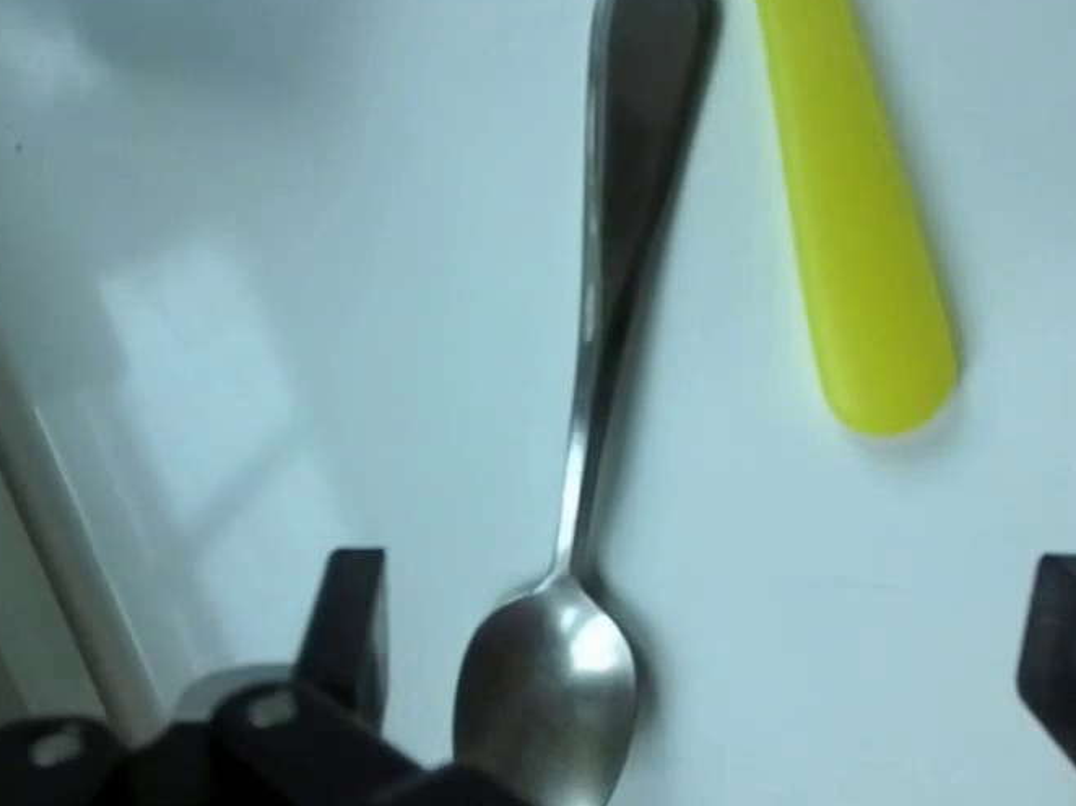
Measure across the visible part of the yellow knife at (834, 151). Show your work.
True size ≈ 1.9 cm
Opposite edges: (780, 162), (900, 138)
Size in pixels = √((900 - 780)² + (162 - 138)²) = 122 px
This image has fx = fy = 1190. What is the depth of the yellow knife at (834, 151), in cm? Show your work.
Distance = focal length · true size / size in pixels = 1190 · 1.9 / 122 = 18.5 cm
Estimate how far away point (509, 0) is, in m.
0.196
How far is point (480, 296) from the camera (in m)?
0.215
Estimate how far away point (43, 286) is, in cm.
22.8
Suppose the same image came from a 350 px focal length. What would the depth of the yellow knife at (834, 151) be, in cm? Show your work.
Distance = focal length · true size / size in pixels = 350 · 1.9 / 122 = 5.5 cm
